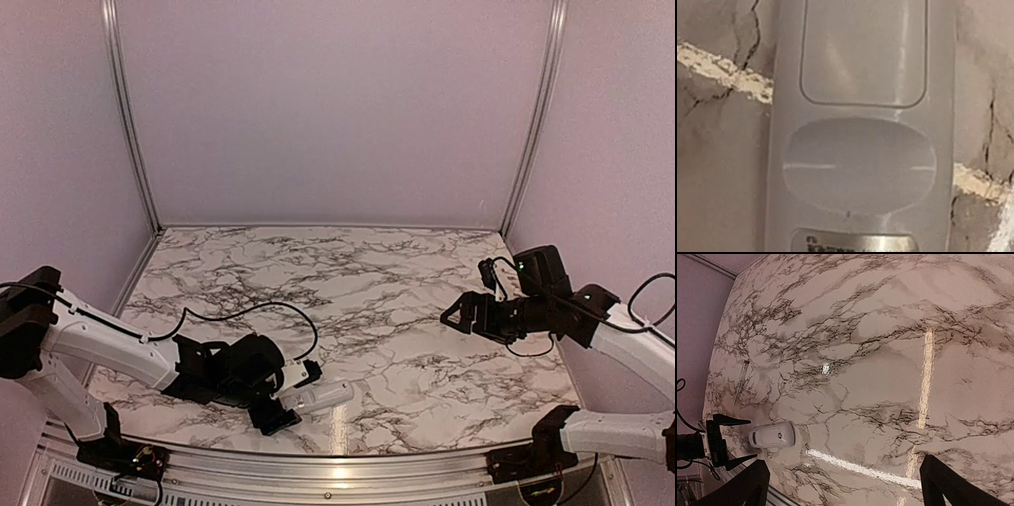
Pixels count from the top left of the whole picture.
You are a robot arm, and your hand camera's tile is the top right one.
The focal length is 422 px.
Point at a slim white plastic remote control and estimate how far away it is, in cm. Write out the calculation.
Position in the image: (856, 104)
Endpoints: (771, 111), (953, 126)
Apparent span = sqrt((953 - 771)**2 + (126 - 111)**2) = 183 px
True span ~ 4.2 cm
Distance from the camera = focal length * true span / apparent span = 422 * 4.2 / 183 = 9.7 cm
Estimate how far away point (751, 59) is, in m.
0.116
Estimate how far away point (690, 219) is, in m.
0.110
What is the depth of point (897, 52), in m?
0.092
